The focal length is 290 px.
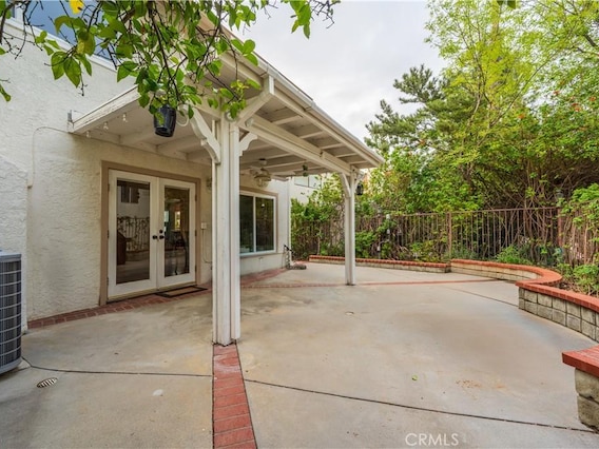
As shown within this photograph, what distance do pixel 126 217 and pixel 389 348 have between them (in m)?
4.38

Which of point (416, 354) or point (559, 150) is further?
point (559, 150)

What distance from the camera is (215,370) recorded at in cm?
251

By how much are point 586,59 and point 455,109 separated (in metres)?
4.85

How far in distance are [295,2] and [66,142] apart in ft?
13.9

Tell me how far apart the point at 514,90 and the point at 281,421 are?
9.86 metres

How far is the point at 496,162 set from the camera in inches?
310

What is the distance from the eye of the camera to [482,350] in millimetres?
2947

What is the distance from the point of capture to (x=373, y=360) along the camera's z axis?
271cm

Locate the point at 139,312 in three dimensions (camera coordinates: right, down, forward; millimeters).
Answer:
(-2264, 1245, 4115)

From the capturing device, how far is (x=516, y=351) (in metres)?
2.92

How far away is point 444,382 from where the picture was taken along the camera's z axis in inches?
92.5

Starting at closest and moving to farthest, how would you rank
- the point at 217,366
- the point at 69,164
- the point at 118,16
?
1. the point at 118,16
2. the point at 217,366
3. the point at 69,164

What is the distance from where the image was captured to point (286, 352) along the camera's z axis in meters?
2.87

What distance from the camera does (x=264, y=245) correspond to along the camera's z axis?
8015 millimetres

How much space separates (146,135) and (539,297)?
592 centimetres

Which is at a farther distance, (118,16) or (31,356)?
(31,356)

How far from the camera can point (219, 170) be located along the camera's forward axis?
3141 millimetres

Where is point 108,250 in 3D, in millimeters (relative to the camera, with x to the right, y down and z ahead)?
(-2957, 397, 4477)

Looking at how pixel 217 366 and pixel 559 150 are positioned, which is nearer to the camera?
pixel 217 366

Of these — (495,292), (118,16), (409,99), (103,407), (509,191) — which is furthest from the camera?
(409,99)

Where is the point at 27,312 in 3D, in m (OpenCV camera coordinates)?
(-3.50, 1.13, 3.72)

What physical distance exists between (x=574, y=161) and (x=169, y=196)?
29.4 ft
